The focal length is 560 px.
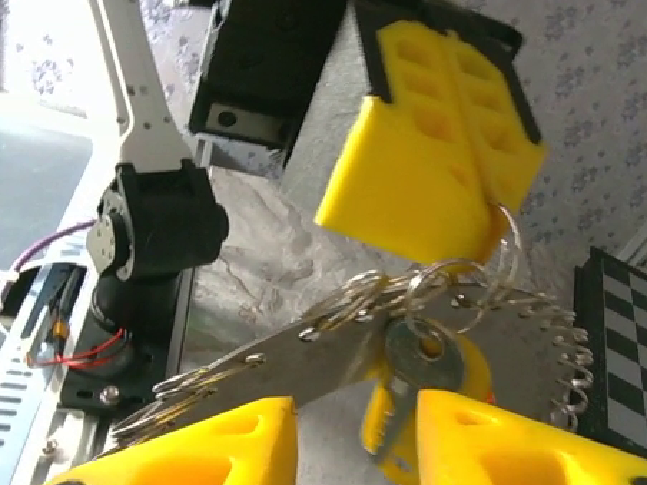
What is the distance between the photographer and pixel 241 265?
581mm

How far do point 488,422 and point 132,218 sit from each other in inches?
13.35

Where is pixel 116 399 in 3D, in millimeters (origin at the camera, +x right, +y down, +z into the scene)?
(-149, 114, 418)

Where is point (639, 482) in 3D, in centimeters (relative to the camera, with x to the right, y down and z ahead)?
(3.6, 2.7, 6.3)

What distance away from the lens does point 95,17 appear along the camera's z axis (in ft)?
1.34

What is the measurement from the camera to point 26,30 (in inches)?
24.93

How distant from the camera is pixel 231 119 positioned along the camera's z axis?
6.99 inches

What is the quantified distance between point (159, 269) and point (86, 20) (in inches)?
7.65

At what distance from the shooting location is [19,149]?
60.7cm

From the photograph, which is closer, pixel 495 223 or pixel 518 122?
pixel 495 223

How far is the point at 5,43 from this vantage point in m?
0.64

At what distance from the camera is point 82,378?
0.42 meters

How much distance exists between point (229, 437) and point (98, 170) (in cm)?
60.1

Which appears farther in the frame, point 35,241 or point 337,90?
point 35,241

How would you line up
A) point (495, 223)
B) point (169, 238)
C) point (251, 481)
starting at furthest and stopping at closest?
point (169, 238), point (495, 223), point (251, 481)

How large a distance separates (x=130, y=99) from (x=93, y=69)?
44mm

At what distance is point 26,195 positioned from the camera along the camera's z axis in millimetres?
557

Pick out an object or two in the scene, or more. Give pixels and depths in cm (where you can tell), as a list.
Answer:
- keyring [364, 296]
- key [424, 359]: 12.3 cm
